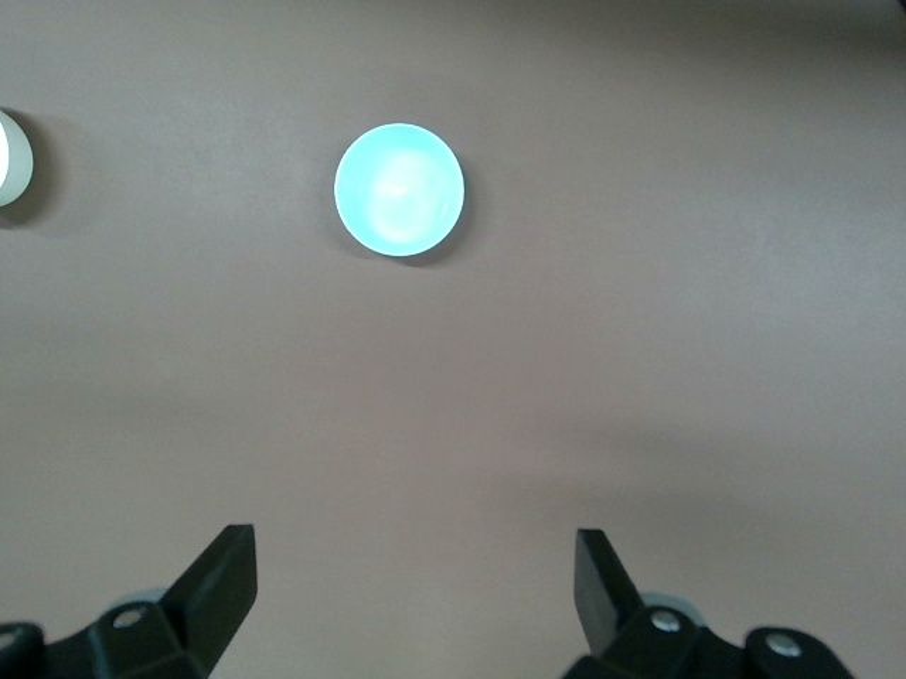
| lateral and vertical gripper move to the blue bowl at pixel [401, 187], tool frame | 3.9 cm left, 16.6 cm up. |
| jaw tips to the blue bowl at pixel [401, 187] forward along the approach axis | 39.1 cm. |
